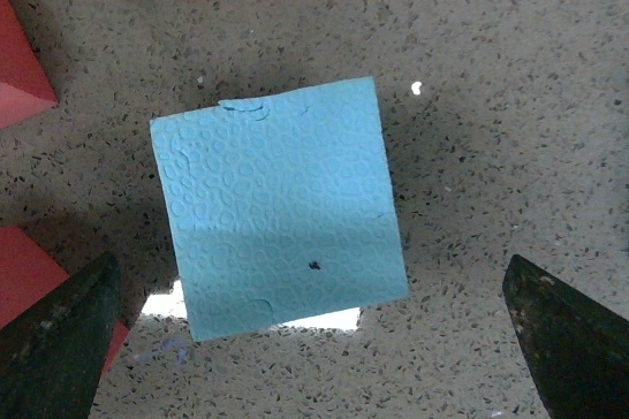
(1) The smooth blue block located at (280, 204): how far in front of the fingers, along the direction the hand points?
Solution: about 1.9 centimeters
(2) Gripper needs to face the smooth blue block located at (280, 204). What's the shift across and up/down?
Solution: 0.6 centimeters to the left; 0.5 centimeters up
